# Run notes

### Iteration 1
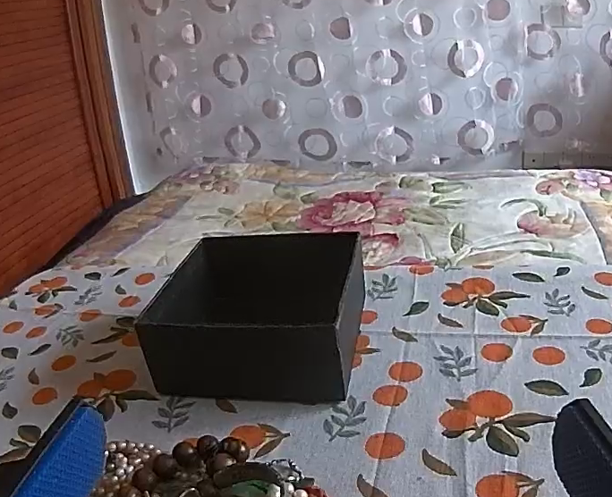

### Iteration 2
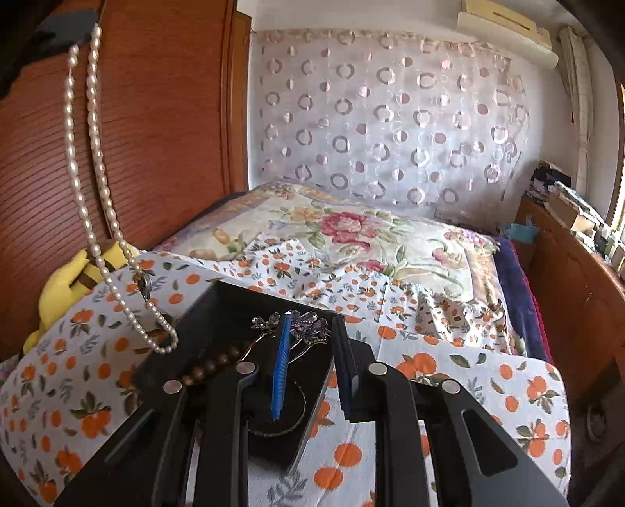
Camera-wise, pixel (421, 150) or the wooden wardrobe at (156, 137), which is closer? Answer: wooden wardrobe at (156, 137)
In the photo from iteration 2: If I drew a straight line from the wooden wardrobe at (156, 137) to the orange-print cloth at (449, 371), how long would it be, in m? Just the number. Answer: 1.09
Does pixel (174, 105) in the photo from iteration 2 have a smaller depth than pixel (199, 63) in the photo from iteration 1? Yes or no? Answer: Yes.
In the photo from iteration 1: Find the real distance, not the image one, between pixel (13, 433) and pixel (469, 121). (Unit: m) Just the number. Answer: 2.07
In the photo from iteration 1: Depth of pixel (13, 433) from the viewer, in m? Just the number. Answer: 0.32
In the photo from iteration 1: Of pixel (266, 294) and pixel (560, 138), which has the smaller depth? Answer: pixel (266, 294)
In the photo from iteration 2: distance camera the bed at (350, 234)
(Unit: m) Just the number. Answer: 0.99
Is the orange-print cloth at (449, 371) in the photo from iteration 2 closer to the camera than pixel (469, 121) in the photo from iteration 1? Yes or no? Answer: Yes.
